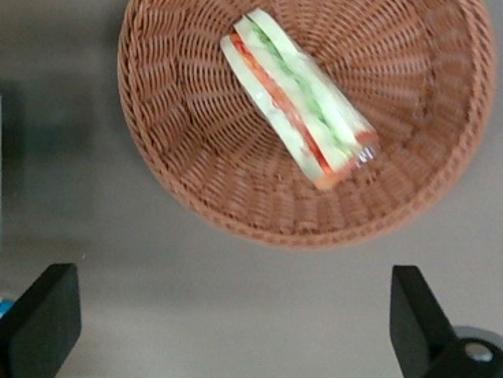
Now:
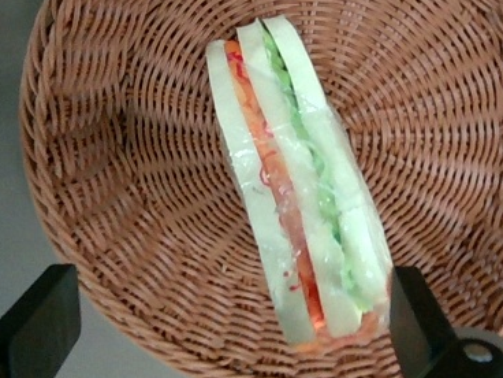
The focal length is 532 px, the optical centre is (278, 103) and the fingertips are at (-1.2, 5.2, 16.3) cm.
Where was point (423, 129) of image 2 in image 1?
[368, 47]
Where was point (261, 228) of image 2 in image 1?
[281, 130]
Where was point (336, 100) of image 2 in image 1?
[310, 48]
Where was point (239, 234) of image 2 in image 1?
[281, 152]
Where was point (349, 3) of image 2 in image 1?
out of view
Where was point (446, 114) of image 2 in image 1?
[379, 32]
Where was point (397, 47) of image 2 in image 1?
[334, 2]
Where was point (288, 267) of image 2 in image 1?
[302, 146]
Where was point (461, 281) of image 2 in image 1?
[430, 135]
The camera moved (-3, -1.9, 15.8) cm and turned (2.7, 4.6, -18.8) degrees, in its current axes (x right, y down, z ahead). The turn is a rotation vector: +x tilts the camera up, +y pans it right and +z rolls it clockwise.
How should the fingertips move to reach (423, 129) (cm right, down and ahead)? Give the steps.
Same point in image 1: (368, 47)
Lens distortion: small
With the camera's turn undone = (368, 47) rotated by (-2.7, -4.6, 18.8) degrees = (334, 97)
Disparity in x = 334 - 423 = -89 px
Pixels from centre = 334 - 278 = 56 px
Depth = (focal length · move right - pixels from centre · move ahead) / disparity = (532 · (-3) - 56 · 15.8) / (-89) = (-1596 - 884.8) / (-89) = -2480.8 / (-89) = 27.9 cm
Right of the camera = (x - centre x) · depth / focal length = (423 - 278) · 27.9 / 532 = 7.6 cm
Down from the camera = (y - centre y) · depth / focal length = (129 - 103) · 27.9 / 532 = 1.4 cm
From the fingertips = (right, down, depth) - fingertips = (7.6, 1.4, 27.9) - (-1.2, 5.2, 16.3) = (8.8, -3.8, 11.6) cm
Between the fingers? no
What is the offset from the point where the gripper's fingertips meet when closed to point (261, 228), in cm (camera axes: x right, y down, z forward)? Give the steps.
Same point in image 1: (281, 130)
Lens distortion: small
With the camera's turn undone = (281, 130) rotated by (-2.7, -4.6, 18.8) degrees = (226, 147)
Disparity in y = 147 - 228 = -81 px
Pixels from centre = 147 - 103 = 44 px
Depth = (focal length · move down - pixels from centre · move ahead) / disparity = (532 · (-1.9) - 44 · 15.8) / (-81) = (-1010.8 - 695.2) / (-81) = -1706 / (-81) = 21.1 cm
Right of the camera = (x - centre x) · depth / focal length = (261 - 278) · 21.1 / 532 = -0.7 cm
Down from the camera = (y - centre y) · depth / focal length = (228 - 103) · 21.1 / 532 = 5.0 cm
From the fingertips = (right, down, depth) - fingertips = (-0.7, 5.0, 21.1) - (-1.2, 5.2, 16.3) = (0.5, -0.2, 4.8) cm
Between the fingers? no
